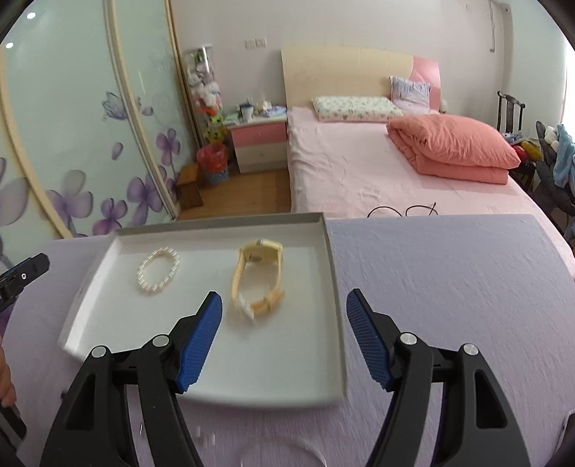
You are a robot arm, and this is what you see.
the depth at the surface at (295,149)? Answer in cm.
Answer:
The surface at (295,149) is at a depth of 122.6 centimetres.
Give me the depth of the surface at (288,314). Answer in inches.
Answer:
The depth of the surface at (288,314) is 8.5 inches.
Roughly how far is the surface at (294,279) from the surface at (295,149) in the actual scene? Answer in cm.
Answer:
The 3D distance between the surface at (294,279) and the surface at (295,149) comes to 111.0 centimetres.
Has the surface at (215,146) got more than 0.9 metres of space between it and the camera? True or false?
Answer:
True
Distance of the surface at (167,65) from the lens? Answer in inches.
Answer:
The distance from the camera to the surface at (167,65) is 50.7 inches.
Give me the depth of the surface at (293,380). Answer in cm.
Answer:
The range from the camera to the surface at (293,380) is 16.8 centimetres.
